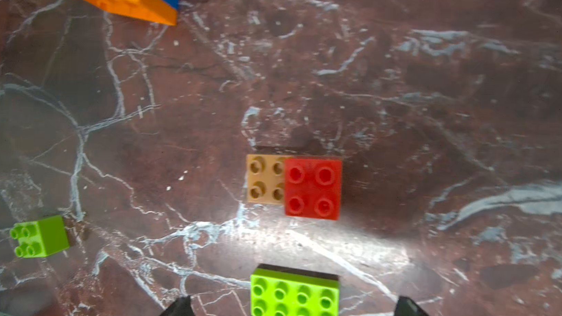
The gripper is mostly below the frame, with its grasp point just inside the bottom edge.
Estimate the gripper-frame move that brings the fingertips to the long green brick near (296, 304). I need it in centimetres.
The TCP reaches the long green brick near (296, 304) after a tool-frame translation of 0.2 cm to the right, 6.3 cm down and 4.8 cm forward.
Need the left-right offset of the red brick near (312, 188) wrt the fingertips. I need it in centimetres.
My estimate is 1.1 cm to the right.
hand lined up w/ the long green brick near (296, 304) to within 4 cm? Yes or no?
no
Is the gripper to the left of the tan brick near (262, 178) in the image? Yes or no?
no
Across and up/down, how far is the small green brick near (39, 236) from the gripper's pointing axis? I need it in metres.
To line the gripper up with the small green brick near (39, 236) in its own frame, it should move 0.228 m to the left and 0.050 m down.
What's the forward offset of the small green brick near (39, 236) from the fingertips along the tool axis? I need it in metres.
I'd say 0.099 m.
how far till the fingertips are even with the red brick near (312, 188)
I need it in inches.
2.0 in ahead.
